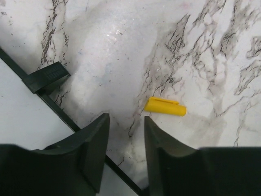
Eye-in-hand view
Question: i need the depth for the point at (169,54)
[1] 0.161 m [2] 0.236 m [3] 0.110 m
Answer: 1

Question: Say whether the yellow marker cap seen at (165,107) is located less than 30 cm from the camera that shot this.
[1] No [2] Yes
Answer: 2

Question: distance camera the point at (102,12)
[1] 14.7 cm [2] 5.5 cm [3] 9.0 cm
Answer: 1

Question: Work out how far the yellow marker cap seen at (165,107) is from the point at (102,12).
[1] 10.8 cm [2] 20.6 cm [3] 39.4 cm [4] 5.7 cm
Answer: 1

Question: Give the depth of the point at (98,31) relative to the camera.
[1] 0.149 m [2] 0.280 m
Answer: 1

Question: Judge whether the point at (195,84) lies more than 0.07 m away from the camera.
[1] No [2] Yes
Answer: 2

